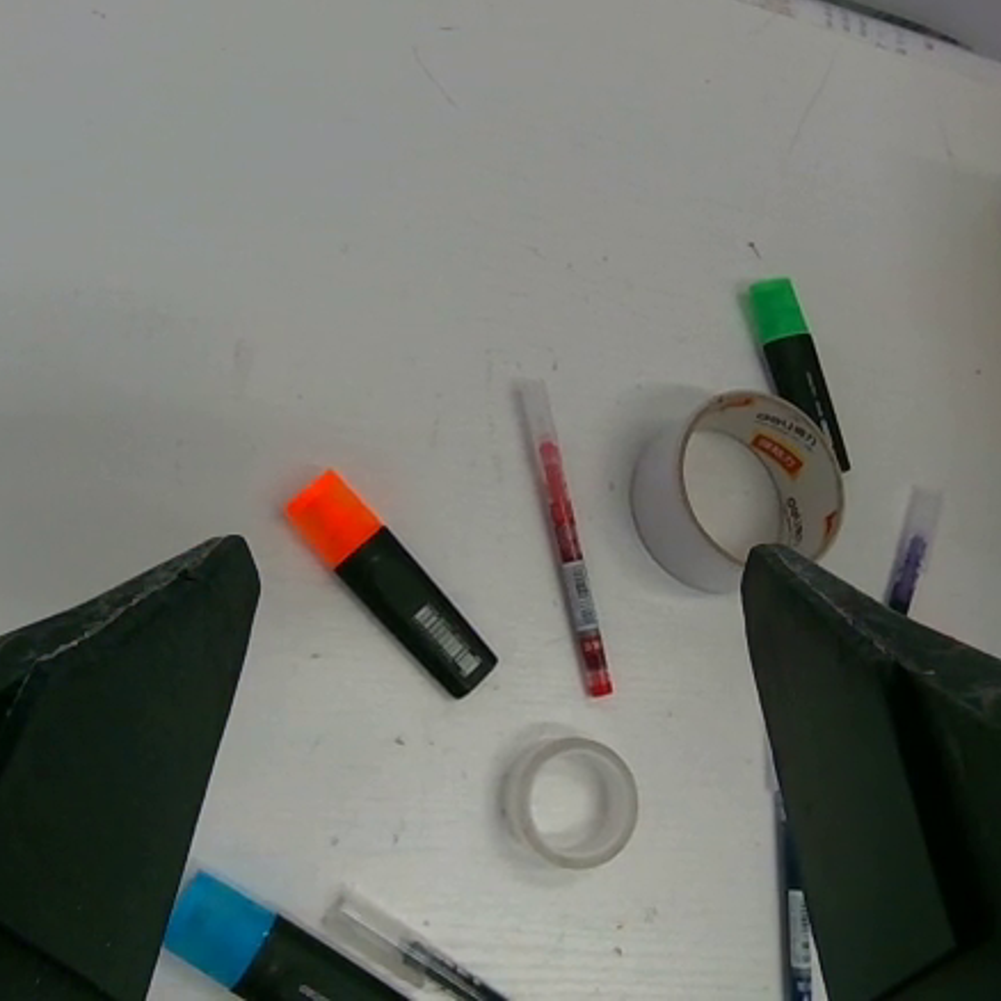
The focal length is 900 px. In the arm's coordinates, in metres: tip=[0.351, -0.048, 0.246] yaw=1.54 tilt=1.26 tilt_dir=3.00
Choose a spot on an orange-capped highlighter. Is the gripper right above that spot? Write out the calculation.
Orange-capped highlighter: pixel (348, 538)
Where the gripper would land: (322, 694)
Offset right in the image: about 0.002 m
Offset up in the image: about 0.059 m
Image right, in the arm's axes = (cos(yaw), sin(yaw)) = (cos(1.54), sin(1.54)) = (0.031, 1.000)
Image up, in the arm's axes = (-sin(yaw), cos(yaw)) = (-1.000, 0.031)
Move = offset right * image right + offset up * image up = 0.002 * (0.031, 1.000) + 0.059 * (-1.000, 0.031) = (-0.059, 0.004) m
Goal = tip + move = (0.351, -0.048) + (-0.059, 0.004) = (0.292, -0.044) m
Distance to move = sqrt((-0.059)^2 + 0.004^2) = 0.059 m
Lined up (within 0.02 m)? 0.059 >= 0.02, so no
